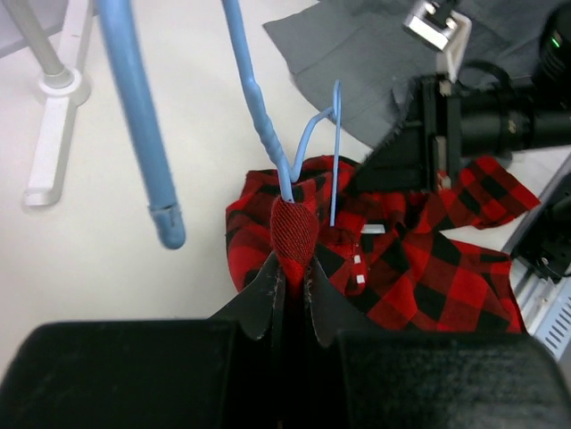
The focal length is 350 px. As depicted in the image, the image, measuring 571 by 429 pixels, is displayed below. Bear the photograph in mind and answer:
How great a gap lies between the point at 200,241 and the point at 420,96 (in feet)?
0.982

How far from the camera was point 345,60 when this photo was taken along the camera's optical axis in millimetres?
594

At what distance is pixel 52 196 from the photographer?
0.422 meters

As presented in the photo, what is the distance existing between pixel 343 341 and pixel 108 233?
457 mm

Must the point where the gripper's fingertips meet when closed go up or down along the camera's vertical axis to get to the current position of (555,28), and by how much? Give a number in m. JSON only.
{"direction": "up", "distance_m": 0.143}

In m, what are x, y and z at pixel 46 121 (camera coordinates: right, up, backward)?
(-0.321, 0.123, -0.454)

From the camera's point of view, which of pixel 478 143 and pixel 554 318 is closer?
pixel 478 143

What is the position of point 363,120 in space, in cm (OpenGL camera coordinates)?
(11.5, 14.9, -54.7)

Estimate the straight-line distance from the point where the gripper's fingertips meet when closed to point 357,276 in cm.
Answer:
27.3

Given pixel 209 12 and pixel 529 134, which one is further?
pixel 209 12

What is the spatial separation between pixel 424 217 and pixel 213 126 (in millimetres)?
322

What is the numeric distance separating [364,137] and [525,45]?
0.787 feet

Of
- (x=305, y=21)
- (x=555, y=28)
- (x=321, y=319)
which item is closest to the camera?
(x=321, y=319)

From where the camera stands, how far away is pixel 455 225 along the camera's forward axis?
48.0 cm

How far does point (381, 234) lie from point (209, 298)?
22.9 centimetres

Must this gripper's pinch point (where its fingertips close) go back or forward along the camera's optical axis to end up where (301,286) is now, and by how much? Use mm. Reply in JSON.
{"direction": "back", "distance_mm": 44}

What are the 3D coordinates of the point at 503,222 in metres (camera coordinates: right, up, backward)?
(0.305, -0.011, -0.494)

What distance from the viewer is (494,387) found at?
0.098ft

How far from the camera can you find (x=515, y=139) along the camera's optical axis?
11.50 inches

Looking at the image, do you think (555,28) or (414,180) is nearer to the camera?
(555,28)

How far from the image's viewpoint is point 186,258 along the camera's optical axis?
0.429 metres

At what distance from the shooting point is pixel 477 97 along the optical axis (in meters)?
0.293

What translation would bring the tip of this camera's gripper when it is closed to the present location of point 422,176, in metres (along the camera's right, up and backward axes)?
(0.123, 0.055, -0.175)

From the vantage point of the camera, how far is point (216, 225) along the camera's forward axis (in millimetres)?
451

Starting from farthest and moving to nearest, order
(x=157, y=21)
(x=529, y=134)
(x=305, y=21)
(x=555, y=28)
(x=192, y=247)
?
1. (x=305, y=21)
2. (x=157, y=21)
3. (x=192, y=247)
4. (x=529, y=134)
5. (x=555, y=28)

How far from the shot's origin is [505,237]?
0.502m

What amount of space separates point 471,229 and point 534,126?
0.800 ft
